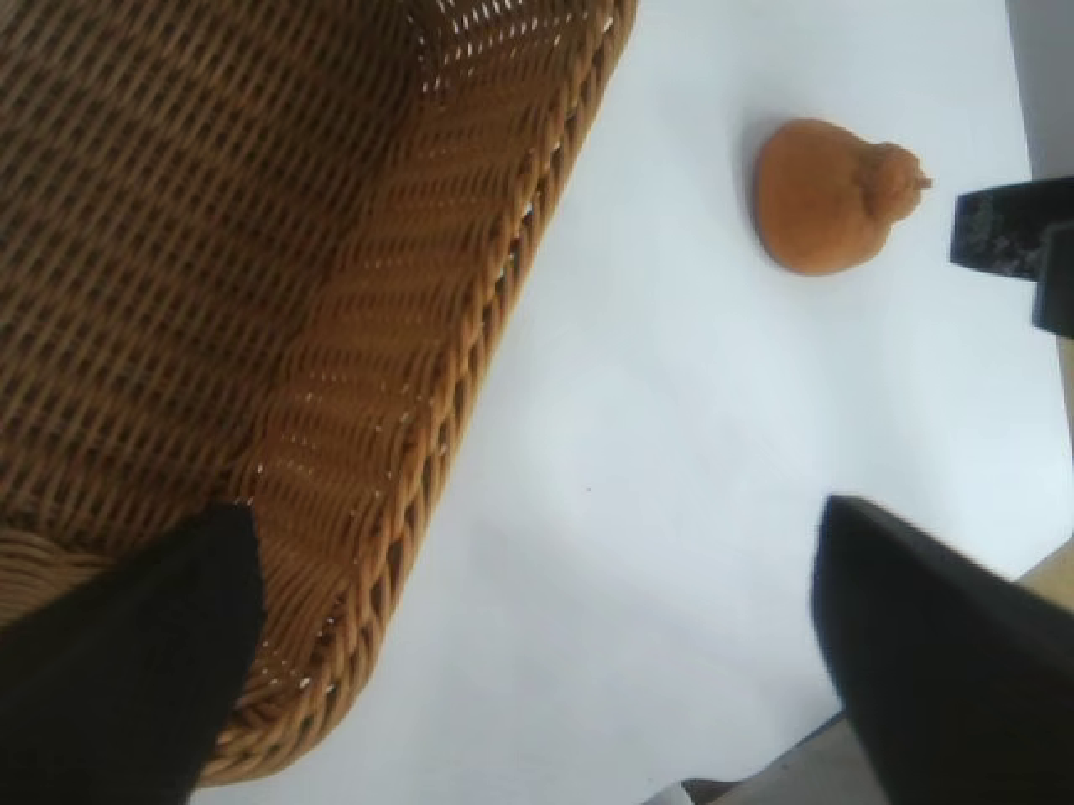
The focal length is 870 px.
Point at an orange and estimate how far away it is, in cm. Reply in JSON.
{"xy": [829, 192], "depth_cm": 43.9}
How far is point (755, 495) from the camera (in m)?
0.465
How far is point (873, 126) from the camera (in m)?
0.534
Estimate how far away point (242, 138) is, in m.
0.300
